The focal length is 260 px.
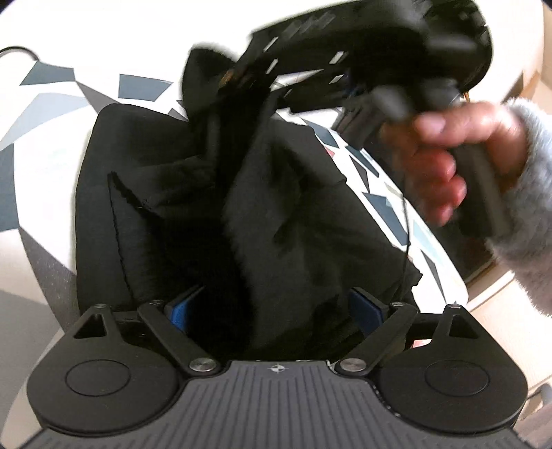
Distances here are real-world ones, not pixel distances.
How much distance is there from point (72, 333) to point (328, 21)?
0.170m

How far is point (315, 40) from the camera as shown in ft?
0.340

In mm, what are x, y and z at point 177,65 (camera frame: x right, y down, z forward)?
(-201, -329, 413)

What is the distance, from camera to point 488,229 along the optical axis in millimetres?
121

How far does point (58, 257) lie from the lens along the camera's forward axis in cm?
14.2

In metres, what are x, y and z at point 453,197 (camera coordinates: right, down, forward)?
(0.097, -0.018, 0.118)

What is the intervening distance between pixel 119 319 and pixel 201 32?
1.710ft

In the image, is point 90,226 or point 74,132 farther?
point 74,132

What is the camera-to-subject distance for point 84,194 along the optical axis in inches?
6.89

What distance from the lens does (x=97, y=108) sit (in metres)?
0.269

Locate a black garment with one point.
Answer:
[293,214]

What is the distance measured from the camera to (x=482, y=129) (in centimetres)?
10.6

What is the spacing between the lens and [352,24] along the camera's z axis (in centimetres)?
9.1

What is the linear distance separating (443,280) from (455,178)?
17.97 inches

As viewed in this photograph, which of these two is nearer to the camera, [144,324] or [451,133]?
[144,324]

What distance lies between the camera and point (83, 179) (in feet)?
0.597

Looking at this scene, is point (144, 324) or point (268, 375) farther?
point (144, 324)

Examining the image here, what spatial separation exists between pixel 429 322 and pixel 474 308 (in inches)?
87.14
